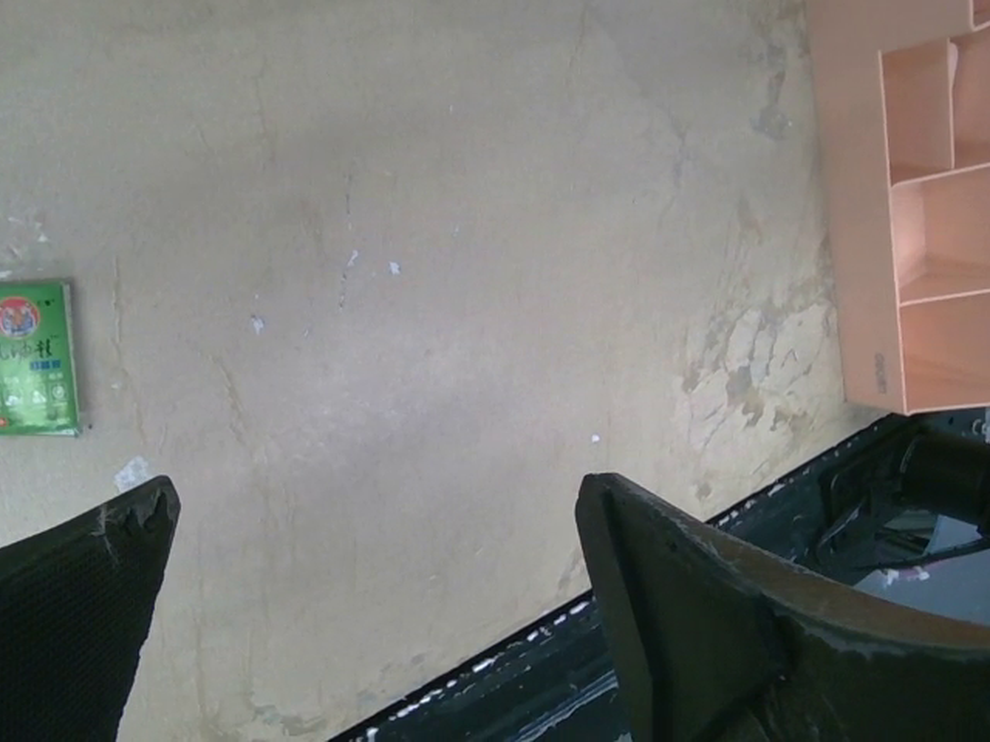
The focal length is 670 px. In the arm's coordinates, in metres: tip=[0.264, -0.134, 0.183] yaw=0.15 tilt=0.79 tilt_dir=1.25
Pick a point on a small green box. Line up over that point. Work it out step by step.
Small green box: at (16, 313)
Spot straight below the gripper: (247, 380)
Gap right in the picture ≈ -0.087 m
Gap up in the picture ≈ 0.033 m
Picture right, in the arm's axes = (cos(yaw), sin(yaw)) = (cos(0.15), sin(0.15)) = (0.989, 0.149)
Picture up, in the arm's axes = (-sin(yaw), cos(yaw)) = (-0.149, 0.989)
Move = gap right · picture right + gap up · picture up = -0.087 · (0.989, 0.149) + 0.033 · (-0.149, 0.989) = (-0.091, 0.020) m
New position = tip + move = (0.264, -0.134) + (-0.091, 0.020) = (0.173, -0.114) m
Distance to move = √((-0.091)² + 0.020²) = 0.093 m
Lined up before the move (within 0.02 m)? 0.093 ≥ 0.02, so no
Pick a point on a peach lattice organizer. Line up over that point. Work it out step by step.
Peach lattice organizer: at (945, 119)
Spot straight below the gripper: (247, 380)
Gap right in the picture ≈ 0.403 m
Gap up in the picture ≈ 0.142 m
Picture right, in the arm's axes = (cos(yaw), sin(yaw)) = (cos(0.15), sin(0.15)) = (0.989, 0.149)
Picture up, in the arm's axes = (-sin(yaw), cos(yaw)) = (-0.149, 0.989)
Move = gap right · picture right + gap up · picture up = 0.403 · (0.989, 0.149) + 0.142 · (-0.149, 0.989) = (0.377, 0.200) m
New position = tip + move = (0.264, -0.134) + (0.377, 0.200) = (0.641, 0.066) m
Distance to move = √(0.377² + 0.200²) = 0.427 m
Lined up before the move (within 0.02 m)? 0.427 ≥ 0.02, so no
